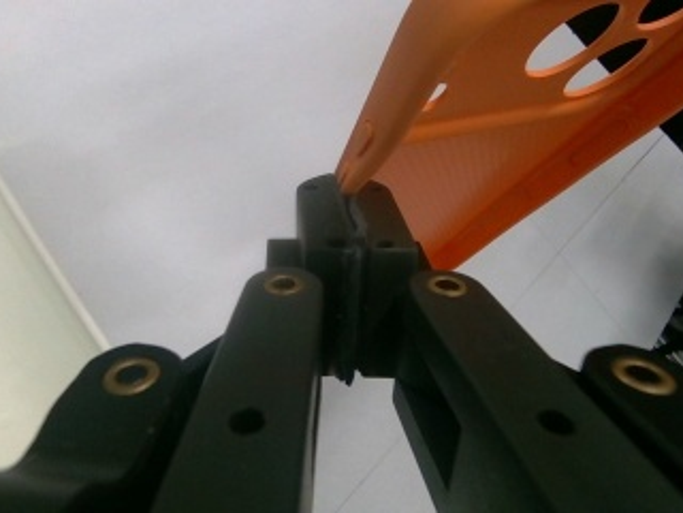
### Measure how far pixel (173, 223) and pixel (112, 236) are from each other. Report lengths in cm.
Roughly 3.4 cm.

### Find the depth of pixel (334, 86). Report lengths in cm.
Roughly 35.0 cm.

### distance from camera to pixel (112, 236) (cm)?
Roughly 24.4 cm.

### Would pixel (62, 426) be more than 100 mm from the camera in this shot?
No.

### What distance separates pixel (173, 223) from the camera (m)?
Roughly 0.261 m.

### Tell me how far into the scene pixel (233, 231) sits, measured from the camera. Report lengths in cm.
Roughly 27.6 cm.

